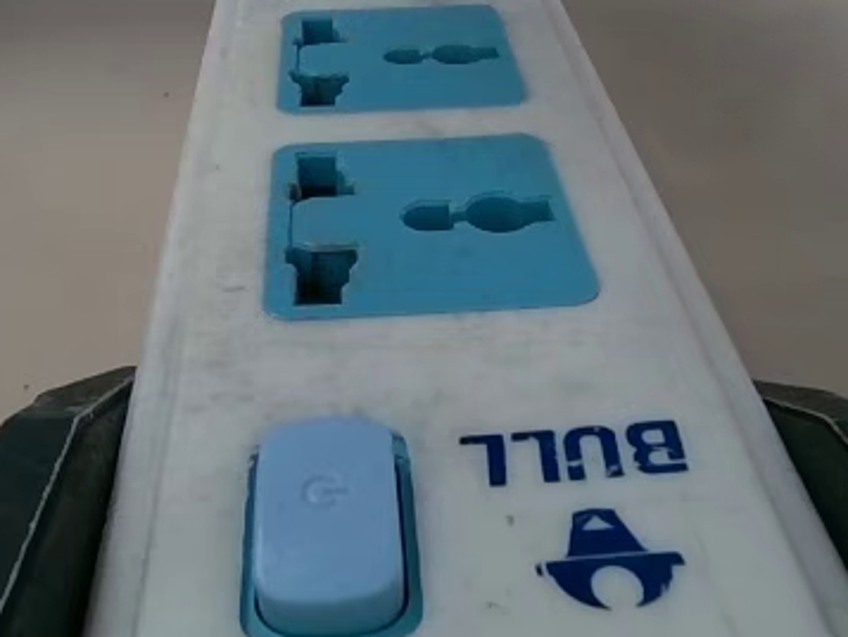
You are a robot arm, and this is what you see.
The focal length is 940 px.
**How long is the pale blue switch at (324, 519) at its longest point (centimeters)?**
It's about 1.6 cm long.

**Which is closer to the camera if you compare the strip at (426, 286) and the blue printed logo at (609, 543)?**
Closer: the blue printed logo

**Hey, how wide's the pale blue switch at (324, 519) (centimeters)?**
Close to 1.0 cm.

